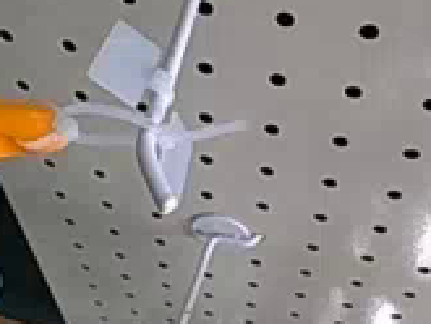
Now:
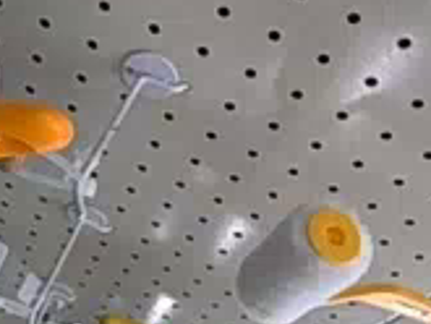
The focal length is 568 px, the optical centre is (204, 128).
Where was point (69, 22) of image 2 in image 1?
[127, 201]
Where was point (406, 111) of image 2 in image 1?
out of view
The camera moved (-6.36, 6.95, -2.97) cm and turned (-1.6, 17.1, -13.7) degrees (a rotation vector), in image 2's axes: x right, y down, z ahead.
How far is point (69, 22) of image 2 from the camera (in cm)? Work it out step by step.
Match in image 1: (127, 201)
Lens distortion: small
Without the rotation = (127, 201) rotated by (1.6, -17.1, 13.7) degrees = (-72, 147)
Disparity in x = -72 − 69 = -141 px
Pixels from centre = -72 − 204 = -276 px
Depth = (focal length × move right − pixels from centre × move ahead) ÷ disparity = (568 × (-6.36) − (-276) × (-2.97)) ÷ (-141) = (-3612.48 − 819.72) ÷ (-141) = -4432.2 ÷ (-141) = 31.4 cm
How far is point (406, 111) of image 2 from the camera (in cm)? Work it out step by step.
Match in image 1: out of view, so can't triangulate
Estimated depth ≈ 31.0 cm
